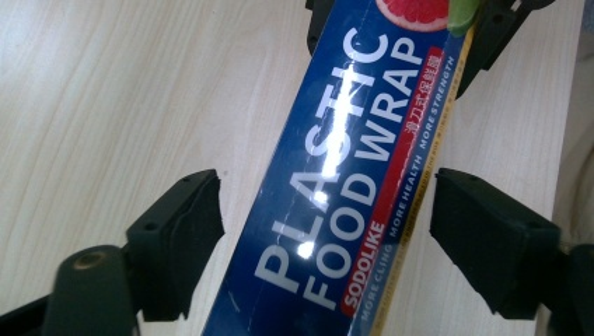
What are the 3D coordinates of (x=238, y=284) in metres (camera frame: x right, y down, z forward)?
(-0.018, 0.035, 0.092)

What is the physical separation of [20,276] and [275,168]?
23.1 centimetres

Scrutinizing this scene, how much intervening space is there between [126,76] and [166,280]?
0.705ft

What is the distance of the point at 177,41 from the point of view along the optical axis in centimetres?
23.5

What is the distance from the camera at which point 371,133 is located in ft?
0.308

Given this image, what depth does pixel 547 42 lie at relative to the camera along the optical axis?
9.27 inches

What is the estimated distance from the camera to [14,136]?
0.735 feet

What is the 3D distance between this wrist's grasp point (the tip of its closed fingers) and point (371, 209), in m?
0.026

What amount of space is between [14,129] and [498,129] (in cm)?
36.1

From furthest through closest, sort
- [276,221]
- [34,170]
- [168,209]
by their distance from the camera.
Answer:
[34,170]
[276,221]
[168,209]

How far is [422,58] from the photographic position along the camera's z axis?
0.095 meters

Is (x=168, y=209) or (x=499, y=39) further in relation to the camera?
(x=499, y=39)

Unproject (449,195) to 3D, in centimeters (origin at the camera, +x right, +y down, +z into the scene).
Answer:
(4.5, 0.8, 8.9)

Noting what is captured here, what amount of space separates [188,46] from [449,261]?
0.820 feet

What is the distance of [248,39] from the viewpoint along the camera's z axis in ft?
0.775

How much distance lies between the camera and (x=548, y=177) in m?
0.221

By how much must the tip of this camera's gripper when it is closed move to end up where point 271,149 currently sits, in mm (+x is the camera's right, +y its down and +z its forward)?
(-29, -22, 110)

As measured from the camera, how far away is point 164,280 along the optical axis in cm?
6.7

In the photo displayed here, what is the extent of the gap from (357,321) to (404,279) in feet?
0.461

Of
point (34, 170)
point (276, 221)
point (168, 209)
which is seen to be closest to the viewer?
point (168, 209)

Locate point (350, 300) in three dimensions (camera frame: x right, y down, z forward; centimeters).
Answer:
(1.5, 3.8, 8.7)

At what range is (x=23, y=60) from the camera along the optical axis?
9.15 inches

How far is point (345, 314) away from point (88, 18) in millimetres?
283

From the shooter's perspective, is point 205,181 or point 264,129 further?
point 264,129

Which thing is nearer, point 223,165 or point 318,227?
point 318,227

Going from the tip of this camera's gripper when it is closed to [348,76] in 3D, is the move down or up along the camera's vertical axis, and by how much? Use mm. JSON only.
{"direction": "up", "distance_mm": 37}

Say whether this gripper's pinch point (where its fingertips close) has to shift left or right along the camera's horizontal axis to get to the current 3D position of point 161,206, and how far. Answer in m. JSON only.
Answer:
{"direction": "left", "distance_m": 0.043}
